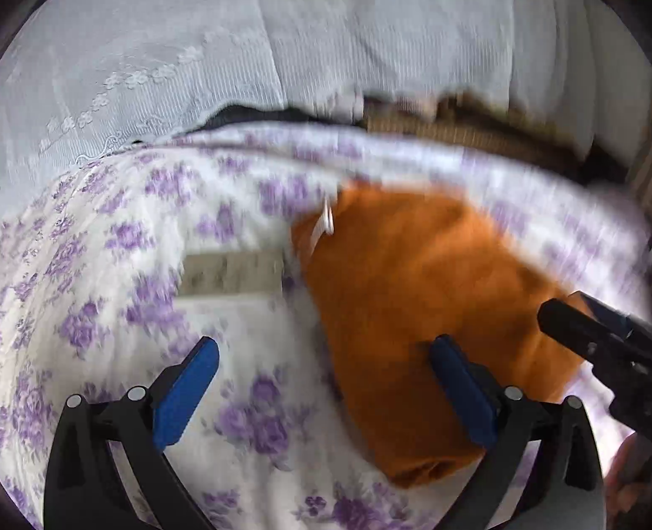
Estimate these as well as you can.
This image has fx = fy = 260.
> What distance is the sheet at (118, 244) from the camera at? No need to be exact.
19 centimeters
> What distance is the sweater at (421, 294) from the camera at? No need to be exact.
14 centimeters
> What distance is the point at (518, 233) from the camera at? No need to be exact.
21 centimeters
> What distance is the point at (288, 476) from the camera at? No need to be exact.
9 centimeters
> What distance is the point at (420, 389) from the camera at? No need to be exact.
11 centimeters
